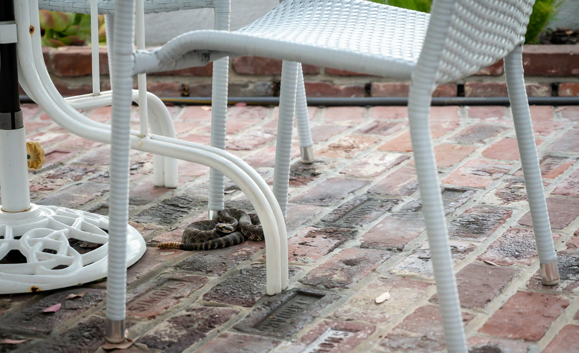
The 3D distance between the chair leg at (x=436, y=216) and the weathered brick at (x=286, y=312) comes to 0.42 m.
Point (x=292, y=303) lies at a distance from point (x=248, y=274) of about 0.15 m.
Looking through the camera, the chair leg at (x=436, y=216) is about 1.53 m away.
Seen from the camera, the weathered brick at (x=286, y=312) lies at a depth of 1.83 m.
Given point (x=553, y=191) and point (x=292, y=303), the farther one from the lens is point (x=553, y=191).
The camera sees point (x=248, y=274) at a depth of 1.99 m.
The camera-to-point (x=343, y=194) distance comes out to 2.44 m.
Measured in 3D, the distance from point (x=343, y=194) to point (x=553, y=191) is 0.48 m.
